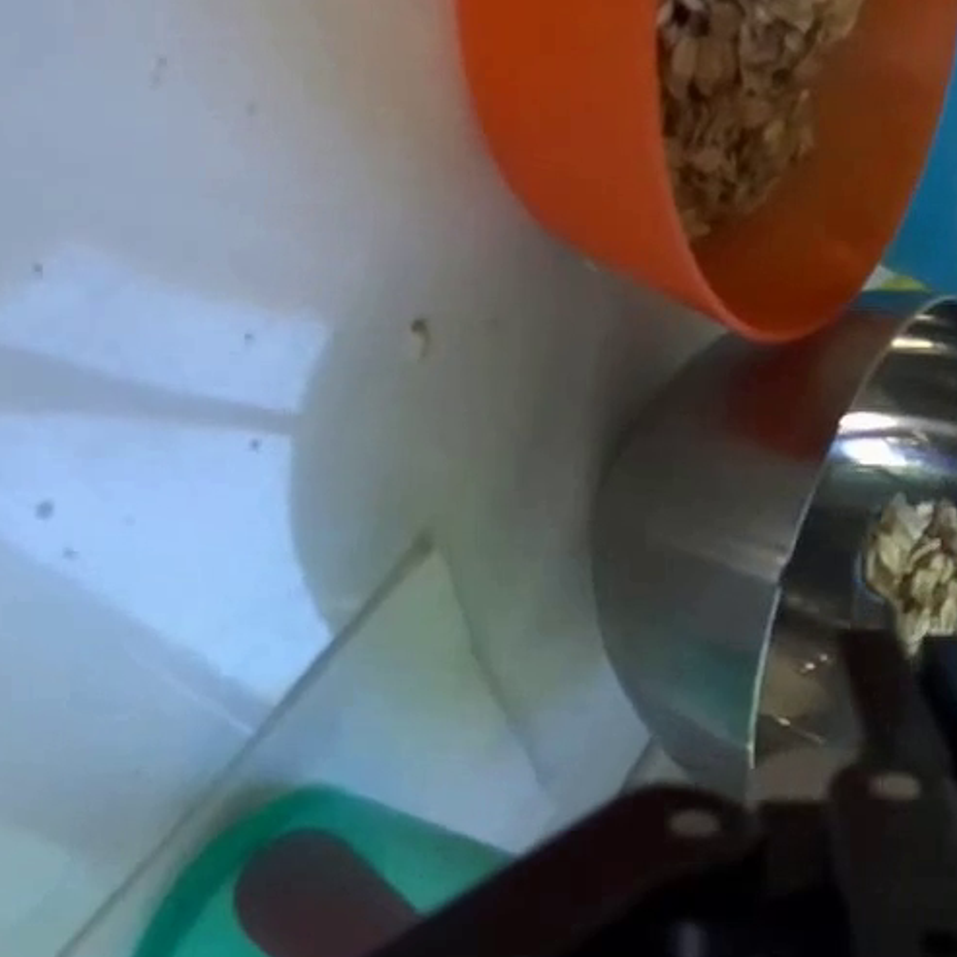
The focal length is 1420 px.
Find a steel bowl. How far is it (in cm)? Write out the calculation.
Pixel: (827, 424)
Endpoints: (660, 745), (887, 294)
Size in the image = √((887 - 660)² + (745 - 294)²) = 505 px
Real size ≈ 10.1 cm
Depth = focal length · real size / size in the image = 1420 · 10.1 / 505 = 28.4 cm
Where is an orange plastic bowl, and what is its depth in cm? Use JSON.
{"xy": [585, 162], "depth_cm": 21.9}
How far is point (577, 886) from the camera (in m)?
0.110
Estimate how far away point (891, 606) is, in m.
0.332
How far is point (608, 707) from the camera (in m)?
0.344
